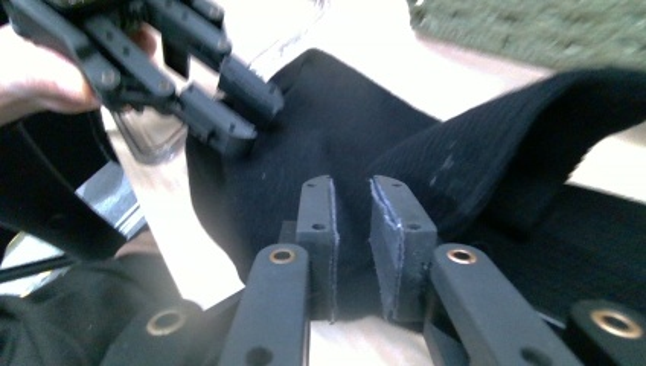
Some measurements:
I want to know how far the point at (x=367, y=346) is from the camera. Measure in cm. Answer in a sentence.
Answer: In camera coordinates, the point at (x=367, y=346) has a depth of 12.3 cm.
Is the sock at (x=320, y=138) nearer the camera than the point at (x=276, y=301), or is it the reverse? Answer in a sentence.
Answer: In the depth comparison of the sock at (x=320, y=138) and the point at (x=276, y=301), the closer one is the point at (x=276, y=301).
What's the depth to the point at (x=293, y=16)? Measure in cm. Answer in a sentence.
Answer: The depth of the point at (x=293, y=16) is 27.9 cm.
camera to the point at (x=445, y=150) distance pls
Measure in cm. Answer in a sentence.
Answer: Along the camera's viewing axis, the point at (x=445, y=150) is 10.0 cm out.
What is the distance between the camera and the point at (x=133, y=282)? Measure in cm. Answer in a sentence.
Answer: From the viewpoint of this photo, the point at (x=133, y=282) is 26.4 cm away.
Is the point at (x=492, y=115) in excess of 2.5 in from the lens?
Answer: yes
